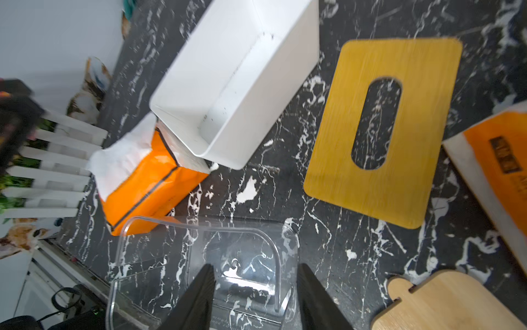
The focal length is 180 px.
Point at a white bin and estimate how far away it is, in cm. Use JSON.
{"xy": [246, 60], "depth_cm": 32.7}
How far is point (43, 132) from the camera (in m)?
0.35
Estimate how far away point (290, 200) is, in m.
0.25
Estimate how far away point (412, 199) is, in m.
0.20
